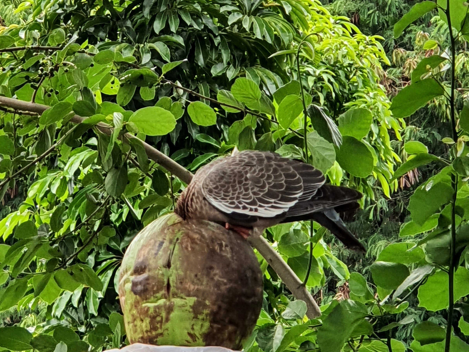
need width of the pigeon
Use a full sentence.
Width-wise, the pigeon comes in at 0.10 meters.
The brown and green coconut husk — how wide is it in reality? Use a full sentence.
Side to side, the width of the brown and green coconut husk is about 0.18 meters.
